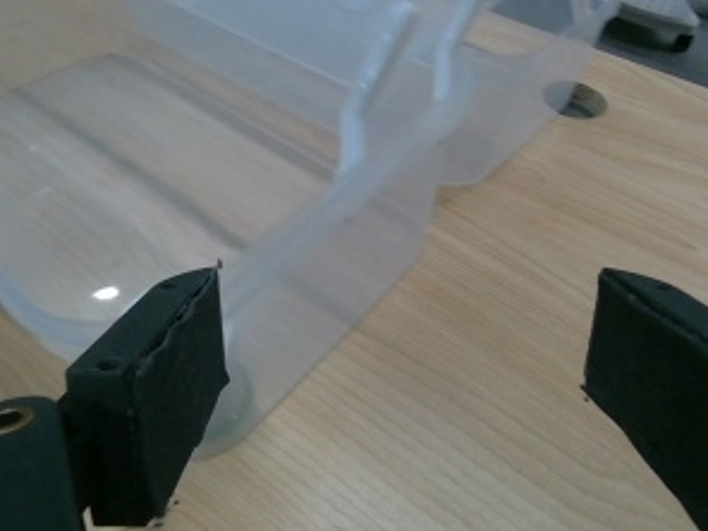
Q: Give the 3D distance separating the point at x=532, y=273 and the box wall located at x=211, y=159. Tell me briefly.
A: approx 0.202 meters
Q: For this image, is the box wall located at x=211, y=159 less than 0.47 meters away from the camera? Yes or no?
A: Yes.
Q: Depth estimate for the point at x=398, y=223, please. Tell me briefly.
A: Around 0.272 meters.
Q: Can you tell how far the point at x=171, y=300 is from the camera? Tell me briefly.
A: Roughly 0.085 meters.
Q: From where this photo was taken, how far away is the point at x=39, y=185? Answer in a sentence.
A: The point at x=39, y=185 sits about 0.305 meters away.
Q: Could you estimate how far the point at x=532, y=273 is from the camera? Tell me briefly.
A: Roughly 0.273 meters from the viewpoint.
